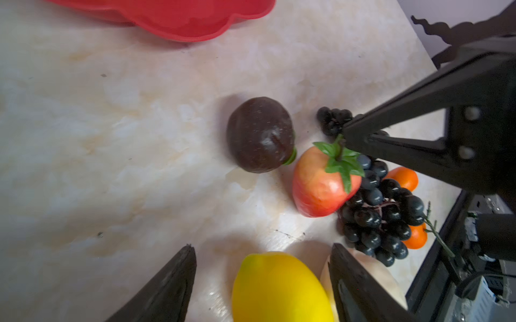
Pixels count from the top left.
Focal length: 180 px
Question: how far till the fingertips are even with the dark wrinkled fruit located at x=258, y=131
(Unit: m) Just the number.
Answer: 0.067

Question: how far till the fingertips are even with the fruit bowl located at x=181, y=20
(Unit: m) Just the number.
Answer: 0.170

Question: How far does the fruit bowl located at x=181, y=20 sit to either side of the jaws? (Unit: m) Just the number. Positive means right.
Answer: -0.084

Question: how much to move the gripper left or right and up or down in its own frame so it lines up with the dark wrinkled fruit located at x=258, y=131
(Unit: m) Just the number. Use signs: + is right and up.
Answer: (-0.001, 0.041)

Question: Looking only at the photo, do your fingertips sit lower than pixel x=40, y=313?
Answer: no

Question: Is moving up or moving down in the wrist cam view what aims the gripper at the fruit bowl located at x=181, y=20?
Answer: up

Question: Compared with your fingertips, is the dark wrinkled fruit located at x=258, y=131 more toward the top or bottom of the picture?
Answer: top

